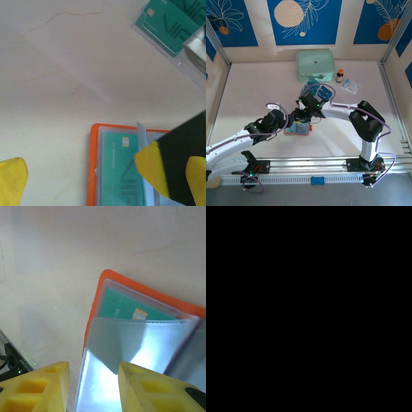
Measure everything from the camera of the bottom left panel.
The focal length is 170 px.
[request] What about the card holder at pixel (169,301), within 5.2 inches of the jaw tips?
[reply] Yes.
